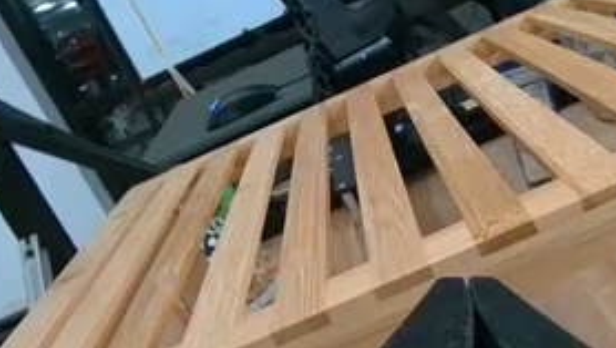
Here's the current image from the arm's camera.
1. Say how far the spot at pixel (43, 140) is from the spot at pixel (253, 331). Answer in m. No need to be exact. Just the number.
0.66
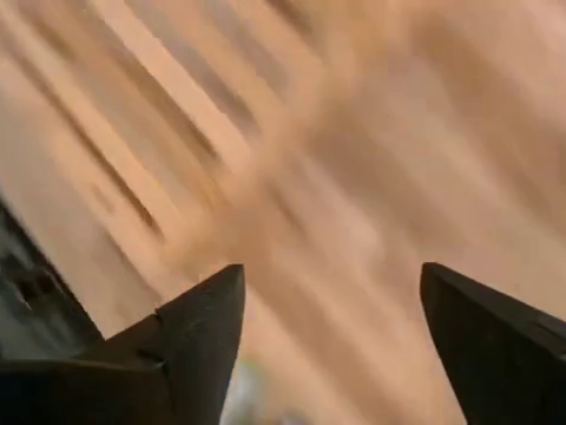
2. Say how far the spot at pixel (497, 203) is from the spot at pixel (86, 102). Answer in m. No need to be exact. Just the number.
0.25
